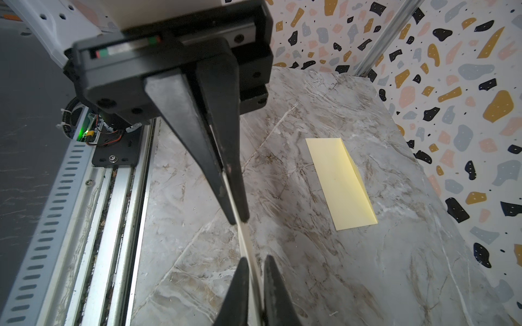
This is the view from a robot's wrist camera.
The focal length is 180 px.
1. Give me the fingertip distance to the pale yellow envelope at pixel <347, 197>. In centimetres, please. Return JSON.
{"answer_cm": 39.2}
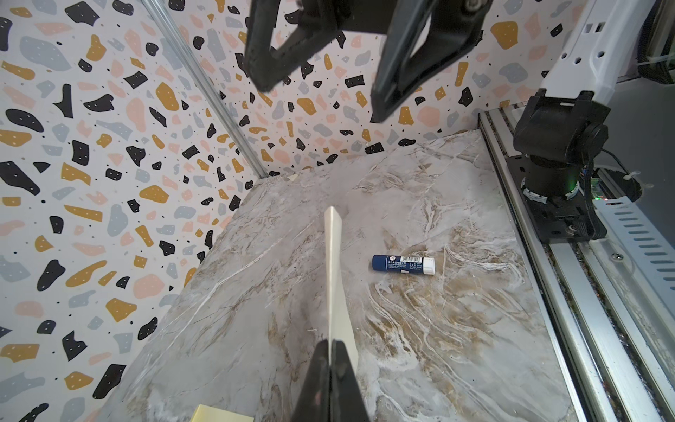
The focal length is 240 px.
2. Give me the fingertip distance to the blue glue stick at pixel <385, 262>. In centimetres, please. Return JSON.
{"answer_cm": 31.4}
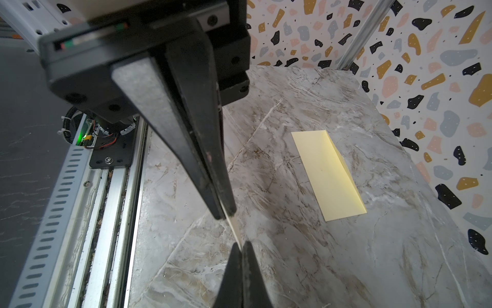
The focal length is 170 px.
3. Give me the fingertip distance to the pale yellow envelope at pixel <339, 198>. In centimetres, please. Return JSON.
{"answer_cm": 37.7}
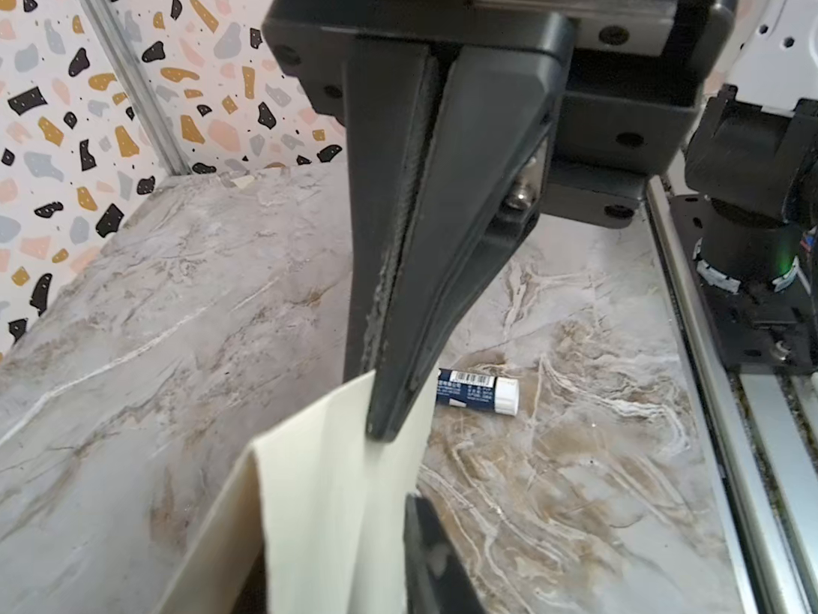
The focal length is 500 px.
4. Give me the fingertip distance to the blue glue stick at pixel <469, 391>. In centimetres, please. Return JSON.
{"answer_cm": 30.8}
